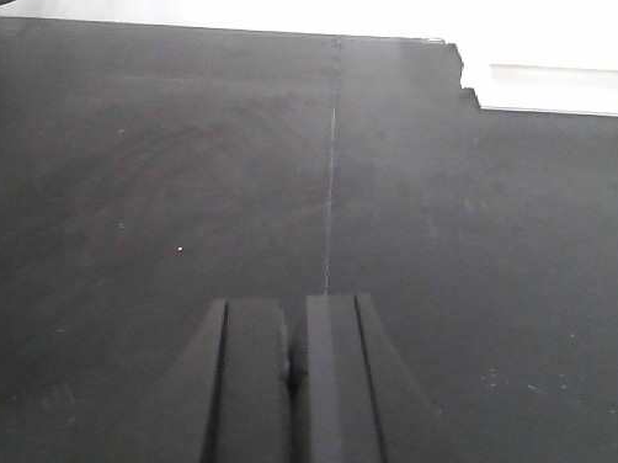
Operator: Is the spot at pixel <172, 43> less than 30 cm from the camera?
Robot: Nope
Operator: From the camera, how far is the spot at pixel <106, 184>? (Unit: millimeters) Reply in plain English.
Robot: The spot at pixel <106, 184> sits 445 mm from the camera.
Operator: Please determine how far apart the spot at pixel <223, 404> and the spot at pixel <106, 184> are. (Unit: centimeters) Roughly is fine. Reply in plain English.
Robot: The Euclidean distance from the spot at pixel <223, 404> to the spot at pixel <106, 184> measures 39 cm.
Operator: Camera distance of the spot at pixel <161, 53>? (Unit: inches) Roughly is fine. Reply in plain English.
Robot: The depth of the spot at pixel <161, 53> is 26 in.
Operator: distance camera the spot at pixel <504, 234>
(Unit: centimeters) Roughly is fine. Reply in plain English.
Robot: The spot at pixel <504, 234> is at a depth of 41 cm.
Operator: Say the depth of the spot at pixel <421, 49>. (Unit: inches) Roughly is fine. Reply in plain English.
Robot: The range from the camera to the spot at pixel <421, 49> is 28 in.
